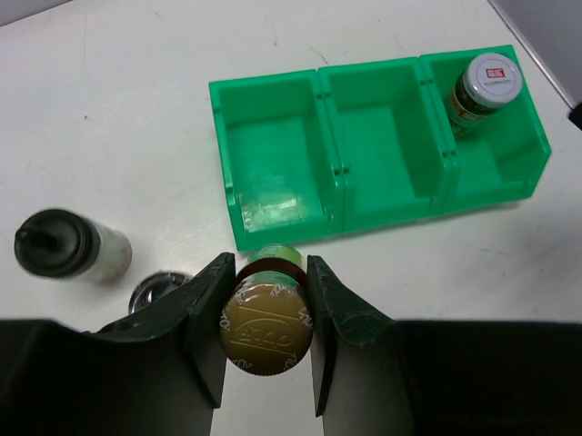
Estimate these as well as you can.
The green bin seen at (264, 84) sits 0.39 meters from the camera.
In this image, the depth of the black cap seen at (59, 244) is roughly 0.30 meters.
Measured point to point, the dark yellow-capped bottle seen at (265, 329) and the green bin seen at (264, 84) are 0.34 meters apart.
The distance from the camera to the dark yellow-capped bottle seen at (265, 329) comes out to 0.10 meters.
Of pixel (333, 185) and pixel (158, 171), the one farther from the camera is pixel (158, 171).
Pixel (327, 212) lies at roughly 0.42 meters from the camera.
Between pixel (327, 212) and the black cap seen at (59, 244), the distance is 0.27 meters.
